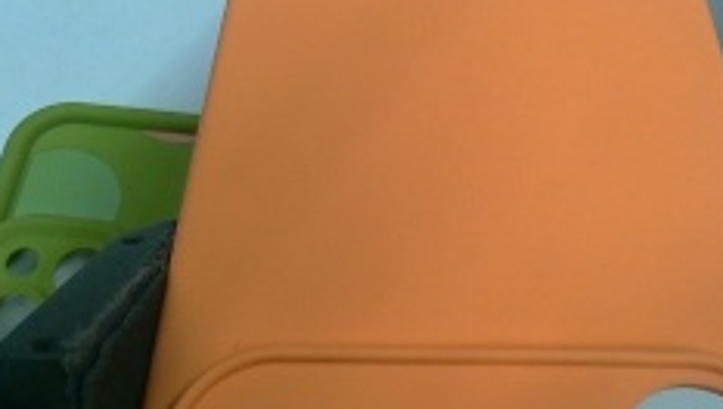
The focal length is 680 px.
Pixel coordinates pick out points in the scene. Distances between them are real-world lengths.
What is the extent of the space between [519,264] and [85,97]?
165 mm

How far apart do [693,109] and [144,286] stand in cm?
7.2

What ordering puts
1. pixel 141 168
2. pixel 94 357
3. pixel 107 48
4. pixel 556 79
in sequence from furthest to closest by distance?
pixel 107 48, pixel 141 168, pixel 556 79, pixel 94 357

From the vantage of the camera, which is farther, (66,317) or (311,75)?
(311,75)

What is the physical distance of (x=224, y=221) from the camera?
0.264 ft

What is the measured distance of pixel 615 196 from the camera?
0.263ft

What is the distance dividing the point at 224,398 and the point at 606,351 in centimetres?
4.0

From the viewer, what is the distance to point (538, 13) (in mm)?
94

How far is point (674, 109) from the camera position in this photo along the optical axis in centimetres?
8.6

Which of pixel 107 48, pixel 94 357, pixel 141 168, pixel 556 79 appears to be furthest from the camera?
pixel 107 48

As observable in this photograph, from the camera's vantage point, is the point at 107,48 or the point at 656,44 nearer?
the point at 656,44

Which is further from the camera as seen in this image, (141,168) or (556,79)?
(141,168)

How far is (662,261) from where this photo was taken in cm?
7.6

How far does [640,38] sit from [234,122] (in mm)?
57

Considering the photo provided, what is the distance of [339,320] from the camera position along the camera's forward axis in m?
0.07

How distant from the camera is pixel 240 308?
2.95 inches

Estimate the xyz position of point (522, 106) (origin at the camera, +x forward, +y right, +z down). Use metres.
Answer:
(0.087, 0.021, -0.013)

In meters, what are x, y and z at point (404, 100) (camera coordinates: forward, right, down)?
(0.088, 0.006, -0.014)

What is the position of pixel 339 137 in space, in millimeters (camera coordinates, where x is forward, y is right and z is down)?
(85, -3, -8)

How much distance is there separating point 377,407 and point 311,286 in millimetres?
15

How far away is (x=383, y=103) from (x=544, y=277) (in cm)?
3.0

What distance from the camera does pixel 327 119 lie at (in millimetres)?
87

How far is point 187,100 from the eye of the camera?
205 mm
